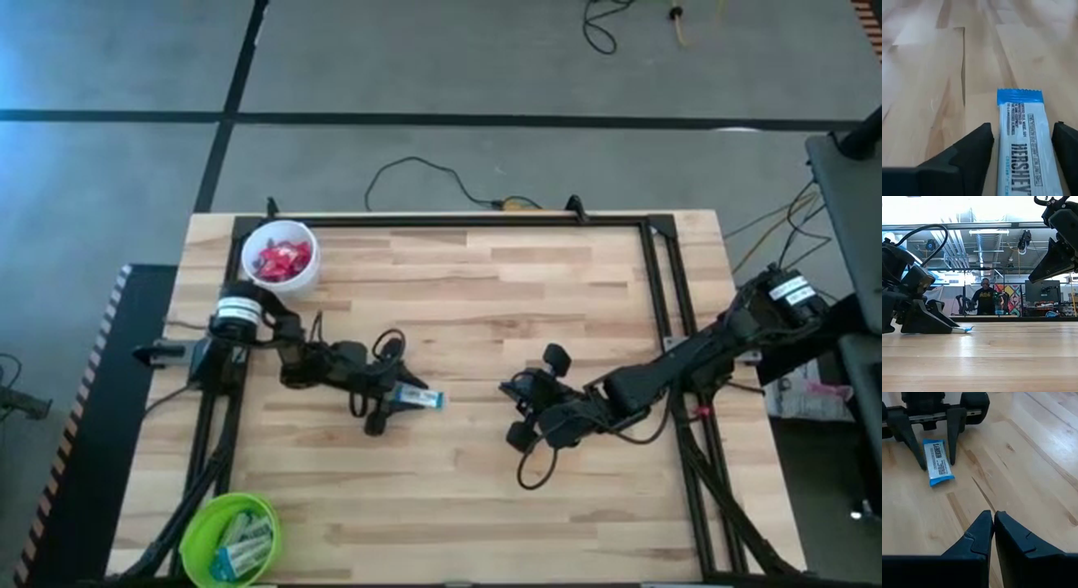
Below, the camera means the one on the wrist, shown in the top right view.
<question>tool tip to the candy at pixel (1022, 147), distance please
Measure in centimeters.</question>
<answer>2 cm</answer>
